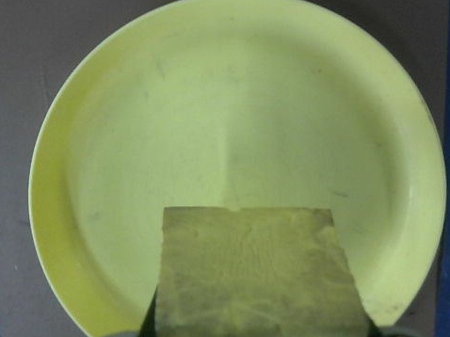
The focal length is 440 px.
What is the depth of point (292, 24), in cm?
18.7
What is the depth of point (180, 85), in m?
0.197
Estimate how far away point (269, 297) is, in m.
0.126
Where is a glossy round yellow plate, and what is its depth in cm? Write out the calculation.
Position in the image: (234, 99)
Opposite edges: (31, 172), (441, 151)
Size in the image = √((441 − 31)² + (172 − 151)²) = 411 px
Actual size ≈ 18.0 cm
Depth = focal length × actual size / size in the image = 440 × 18.0 / 411 = 19.3 cm
